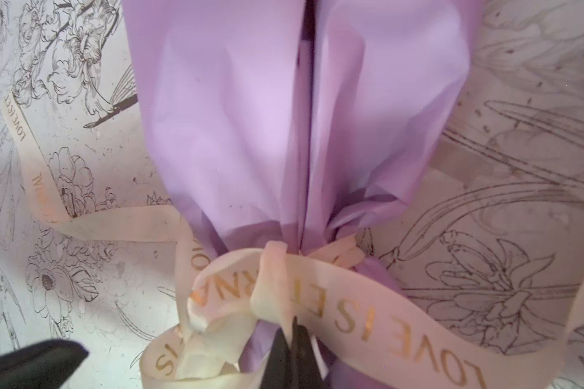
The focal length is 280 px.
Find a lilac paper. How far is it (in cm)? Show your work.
Pixel: (245, 147)
Edge pixels: (139, 98), (455, 98)
Apparent size = 455 - 139 = 316 px
True size ≈ 10.2 cm
Depth = focal length × true size / apparent size = 280 × 10.2 / 316 = 9.0 cm
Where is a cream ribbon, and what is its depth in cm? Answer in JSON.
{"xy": [342, 317], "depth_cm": 8.3}
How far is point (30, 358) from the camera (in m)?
0.074
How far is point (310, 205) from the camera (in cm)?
9.1
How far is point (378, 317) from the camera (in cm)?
8.3
